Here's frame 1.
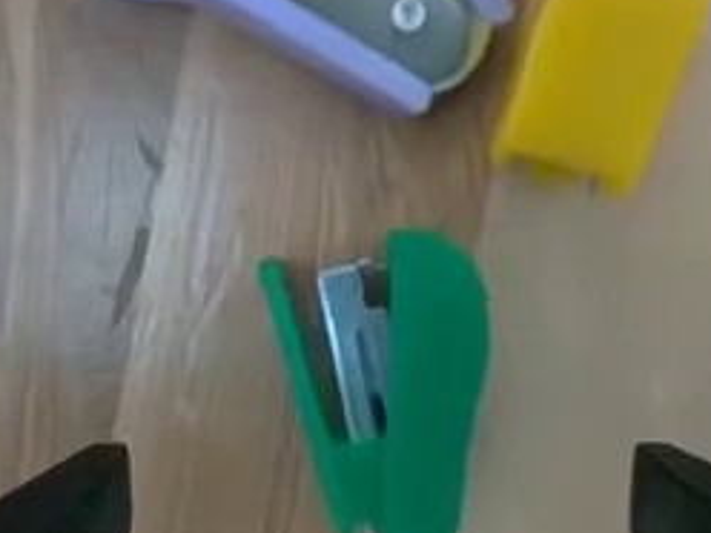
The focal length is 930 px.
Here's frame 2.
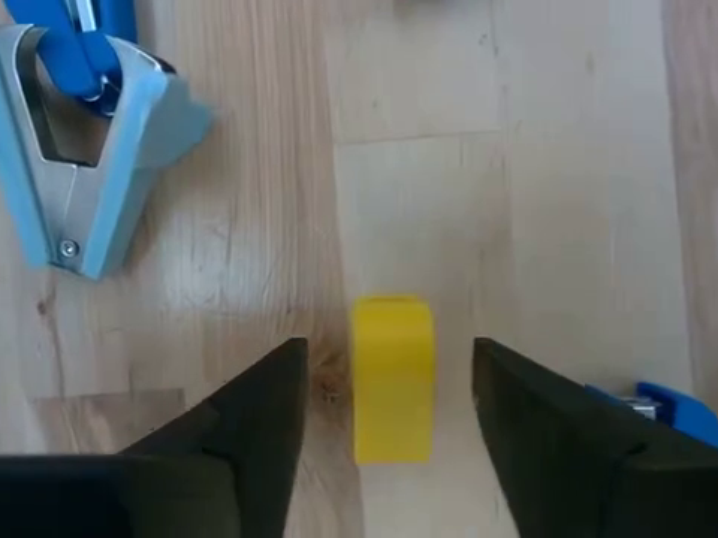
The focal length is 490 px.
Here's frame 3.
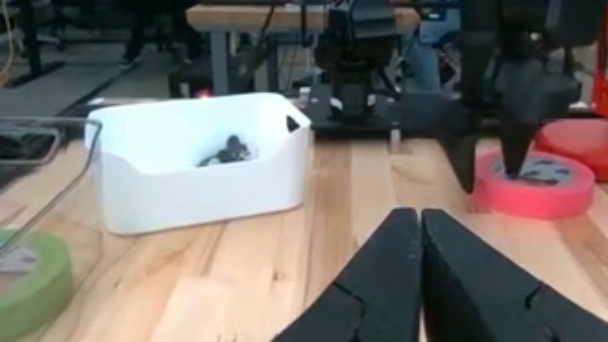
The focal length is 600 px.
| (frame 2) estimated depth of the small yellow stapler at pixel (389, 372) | 103 millimeters |
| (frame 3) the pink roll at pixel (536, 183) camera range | 551 millimeters |
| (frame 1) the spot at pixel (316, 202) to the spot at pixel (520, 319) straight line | 31 millimeters |
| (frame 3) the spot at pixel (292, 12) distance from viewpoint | 1985 millimeters |
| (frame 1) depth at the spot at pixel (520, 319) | 125 millimeters |
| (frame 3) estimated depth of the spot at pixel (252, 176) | 547 millimeters |
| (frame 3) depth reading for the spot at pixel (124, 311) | 440 millimeters |
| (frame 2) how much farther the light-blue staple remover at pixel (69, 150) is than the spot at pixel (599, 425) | 52 millimeters |
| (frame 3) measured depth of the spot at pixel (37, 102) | 3822 millimeters |
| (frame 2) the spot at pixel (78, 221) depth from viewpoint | 110 millimeters |
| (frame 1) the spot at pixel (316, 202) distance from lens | 125 millimeters |
